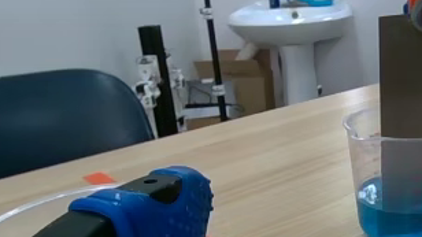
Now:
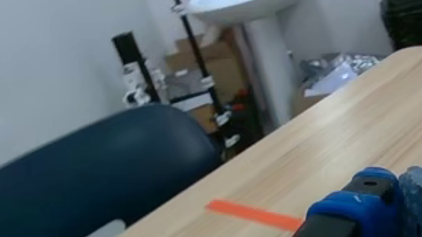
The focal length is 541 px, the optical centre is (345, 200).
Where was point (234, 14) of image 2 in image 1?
[270, 35]
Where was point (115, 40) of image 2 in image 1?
[141, 30]
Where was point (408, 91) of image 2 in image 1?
hidden
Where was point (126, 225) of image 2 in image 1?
hidden
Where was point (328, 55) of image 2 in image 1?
hidden
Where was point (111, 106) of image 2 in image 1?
hidden
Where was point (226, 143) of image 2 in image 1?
hidden
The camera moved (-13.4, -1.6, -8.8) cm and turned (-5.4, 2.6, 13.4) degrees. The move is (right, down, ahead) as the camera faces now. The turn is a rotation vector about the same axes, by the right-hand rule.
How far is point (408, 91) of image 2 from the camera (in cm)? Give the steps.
In image 1: hidden, so can't triangulate
Depth by eye ≈ 79.4 cm
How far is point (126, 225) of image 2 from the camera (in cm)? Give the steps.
In image 1: hidden, so can't triangulate
Depth by eye ≈ 77.0 cm
